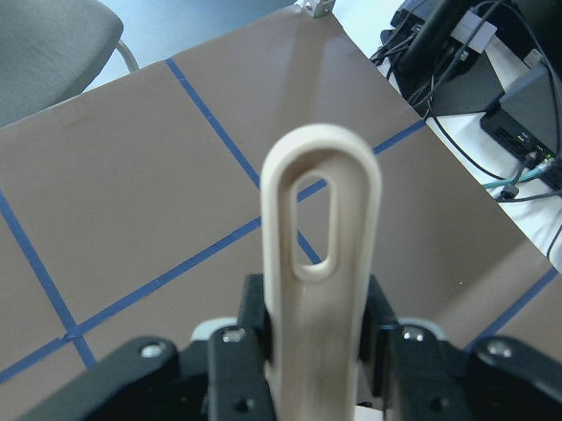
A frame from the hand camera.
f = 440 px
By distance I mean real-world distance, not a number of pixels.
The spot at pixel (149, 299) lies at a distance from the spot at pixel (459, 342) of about 0.35 m.
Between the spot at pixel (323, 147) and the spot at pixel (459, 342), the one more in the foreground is the spot at pixel (323, 147).
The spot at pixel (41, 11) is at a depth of 0.93 m.
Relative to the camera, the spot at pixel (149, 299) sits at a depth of 0.48 m.
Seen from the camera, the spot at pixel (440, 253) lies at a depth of 0.55 m.
